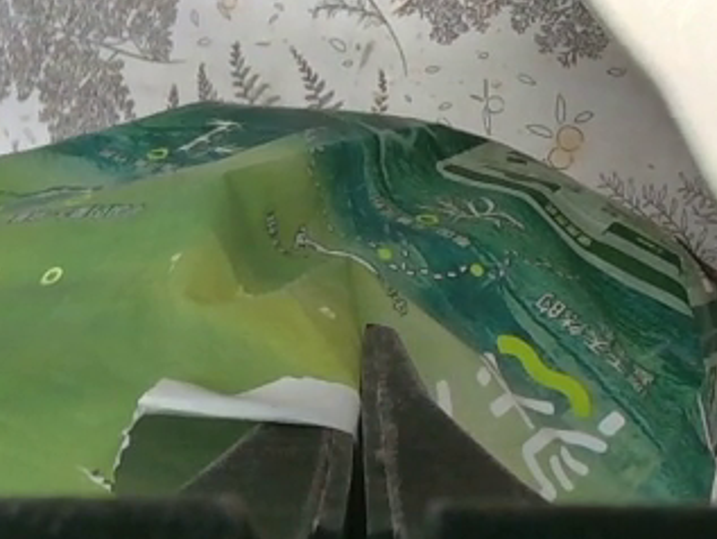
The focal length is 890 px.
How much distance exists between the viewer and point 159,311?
0.13 meters

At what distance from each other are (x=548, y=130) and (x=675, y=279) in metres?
0.10

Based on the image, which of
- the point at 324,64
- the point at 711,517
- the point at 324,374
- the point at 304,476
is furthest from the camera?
the point at 324,64

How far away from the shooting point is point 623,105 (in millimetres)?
314

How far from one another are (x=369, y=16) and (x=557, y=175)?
10.9 centimetres

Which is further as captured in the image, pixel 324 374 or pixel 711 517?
pixel 324 374

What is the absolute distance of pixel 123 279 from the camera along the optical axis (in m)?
0.14

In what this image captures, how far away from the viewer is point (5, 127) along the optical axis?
0.45 metres

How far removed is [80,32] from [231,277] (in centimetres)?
32.8

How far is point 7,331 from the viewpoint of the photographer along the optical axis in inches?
5.21

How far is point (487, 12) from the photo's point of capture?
13.18 inches

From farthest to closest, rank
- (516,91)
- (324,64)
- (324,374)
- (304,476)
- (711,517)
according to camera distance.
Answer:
(324,64)
(516,91)
(324,374)
(304,476)
(711,517)

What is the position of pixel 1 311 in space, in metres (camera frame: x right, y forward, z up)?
(-0.055, 0.137, -0.006)

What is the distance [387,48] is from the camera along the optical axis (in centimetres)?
35.4

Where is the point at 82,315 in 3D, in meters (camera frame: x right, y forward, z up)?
(-0.040, 0.131, -0.007)

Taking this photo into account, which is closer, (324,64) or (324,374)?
(324,374)

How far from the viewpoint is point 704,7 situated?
198mm

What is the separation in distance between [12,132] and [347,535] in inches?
16.31

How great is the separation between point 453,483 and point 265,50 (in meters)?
0.32

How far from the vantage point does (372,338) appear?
0.456ft

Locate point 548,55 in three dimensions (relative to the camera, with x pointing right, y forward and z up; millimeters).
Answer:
(70, 325, 79)

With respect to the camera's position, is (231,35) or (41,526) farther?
(231,35)

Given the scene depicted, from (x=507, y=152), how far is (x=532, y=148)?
3.7cm
